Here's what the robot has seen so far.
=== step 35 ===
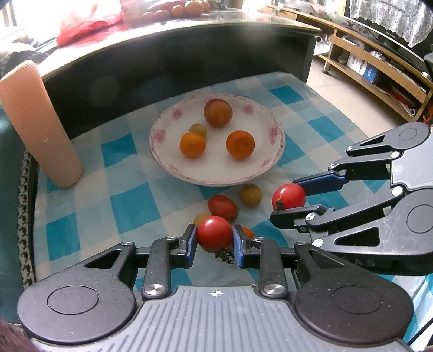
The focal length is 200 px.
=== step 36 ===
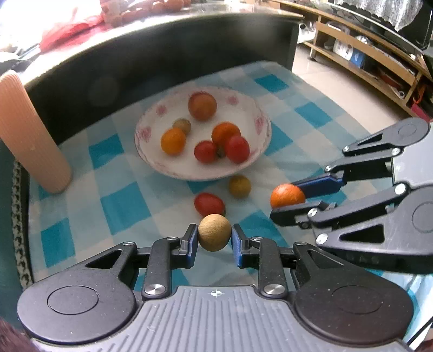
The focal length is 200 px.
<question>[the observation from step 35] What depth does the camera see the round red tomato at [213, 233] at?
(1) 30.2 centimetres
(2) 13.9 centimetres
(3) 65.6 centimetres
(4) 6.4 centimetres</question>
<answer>2</answer>
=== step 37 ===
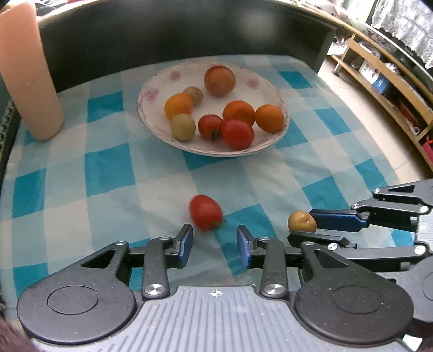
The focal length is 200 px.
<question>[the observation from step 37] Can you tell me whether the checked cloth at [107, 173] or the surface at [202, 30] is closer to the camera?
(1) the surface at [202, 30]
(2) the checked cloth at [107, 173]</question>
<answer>2</answer>
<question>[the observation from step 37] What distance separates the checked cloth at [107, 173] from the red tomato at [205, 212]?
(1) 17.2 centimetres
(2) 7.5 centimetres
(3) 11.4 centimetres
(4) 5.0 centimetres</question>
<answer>3</answer>
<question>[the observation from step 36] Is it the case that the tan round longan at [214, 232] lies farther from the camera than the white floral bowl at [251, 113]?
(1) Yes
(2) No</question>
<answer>2</answer>
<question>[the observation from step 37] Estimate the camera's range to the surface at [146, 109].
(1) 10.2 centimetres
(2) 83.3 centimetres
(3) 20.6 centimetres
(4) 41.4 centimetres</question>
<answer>3</answer>
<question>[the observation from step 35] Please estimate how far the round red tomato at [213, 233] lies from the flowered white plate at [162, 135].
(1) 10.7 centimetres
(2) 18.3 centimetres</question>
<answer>2</answer>
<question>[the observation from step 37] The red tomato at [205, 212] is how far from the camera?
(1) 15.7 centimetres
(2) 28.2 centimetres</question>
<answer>1</answer>
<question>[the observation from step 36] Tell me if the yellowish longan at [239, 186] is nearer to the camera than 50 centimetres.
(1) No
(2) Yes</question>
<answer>2</answer>
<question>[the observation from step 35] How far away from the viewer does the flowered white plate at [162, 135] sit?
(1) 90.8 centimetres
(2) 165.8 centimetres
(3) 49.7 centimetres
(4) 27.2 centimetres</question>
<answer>4</answer>
